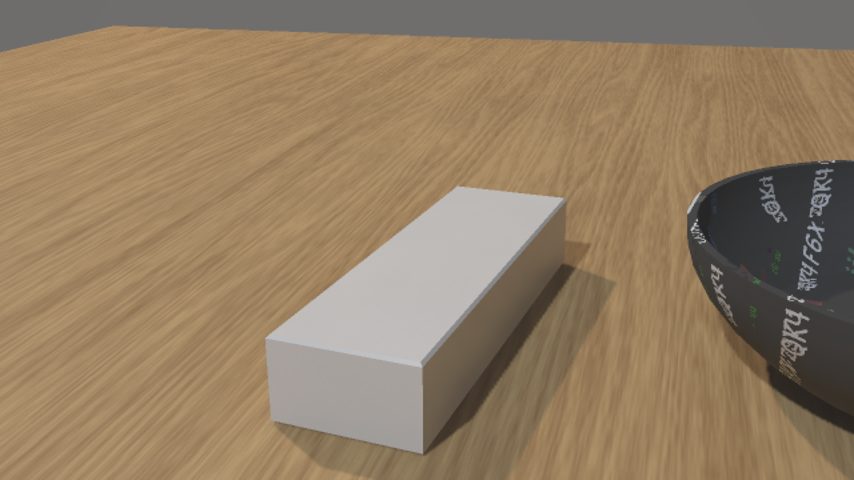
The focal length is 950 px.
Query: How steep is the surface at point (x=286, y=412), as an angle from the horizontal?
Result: Approximately 90°
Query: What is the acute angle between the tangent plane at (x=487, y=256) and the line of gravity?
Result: Approximately 90°
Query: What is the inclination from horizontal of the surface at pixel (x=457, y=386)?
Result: Approximately 90°
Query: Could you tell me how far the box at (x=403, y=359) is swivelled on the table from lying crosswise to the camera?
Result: Approximately 68°
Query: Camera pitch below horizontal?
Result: Approximately 20°
